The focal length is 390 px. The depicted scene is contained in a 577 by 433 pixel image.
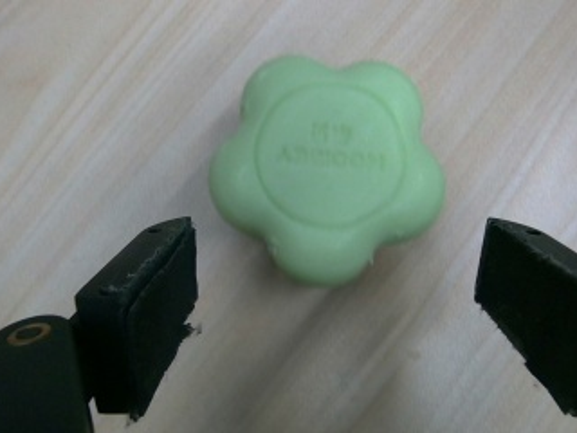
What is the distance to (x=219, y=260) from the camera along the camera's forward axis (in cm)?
13.2

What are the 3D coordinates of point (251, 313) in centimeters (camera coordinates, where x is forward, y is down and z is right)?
(13.0, 3.2, -1.2)

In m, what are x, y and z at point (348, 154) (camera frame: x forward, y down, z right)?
(0.098, -0.016, 0.015)

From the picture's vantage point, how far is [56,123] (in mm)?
140

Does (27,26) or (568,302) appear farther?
(27,26)

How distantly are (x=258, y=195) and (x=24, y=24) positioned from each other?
12.0cm

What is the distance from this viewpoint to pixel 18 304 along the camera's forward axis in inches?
5.23

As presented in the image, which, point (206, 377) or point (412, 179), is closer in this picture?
point (412, 179)

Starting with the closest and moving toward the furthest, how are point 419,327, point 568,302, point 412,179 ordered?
point 568,302 < point 412,179 < point 419,327

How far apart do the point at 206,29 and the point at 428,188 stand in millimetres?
99

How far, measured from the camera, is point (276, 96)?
0.10m

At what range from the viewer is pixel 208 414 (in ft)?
0.42

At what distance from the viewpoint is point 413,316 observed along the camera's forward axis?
5.03 inches

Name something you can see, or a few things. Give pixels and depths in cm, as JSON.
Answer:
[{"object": "green soap", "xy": [329, 168], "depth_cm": 9.8}]

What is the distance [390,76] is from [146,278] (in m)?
0.08

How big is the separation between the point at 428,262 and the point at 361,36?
0.275 feet

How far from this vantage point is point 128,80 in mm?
141

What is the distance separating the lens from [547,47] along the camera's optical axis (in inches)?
5.41
